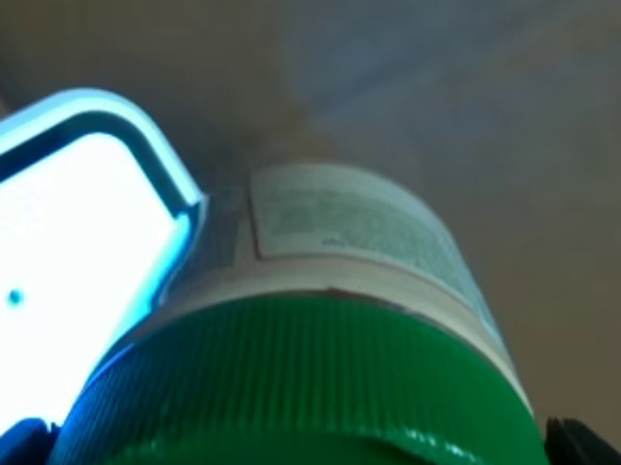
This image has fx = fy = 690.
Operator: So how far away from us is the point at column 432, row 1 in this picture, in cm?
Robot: I'd estimate 19.7 cm.
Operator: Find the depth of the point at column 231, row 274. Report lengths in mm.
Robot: Somewhere near 90 mm.
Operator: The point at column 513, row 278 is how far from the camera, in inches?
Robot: That's 9.1 in.
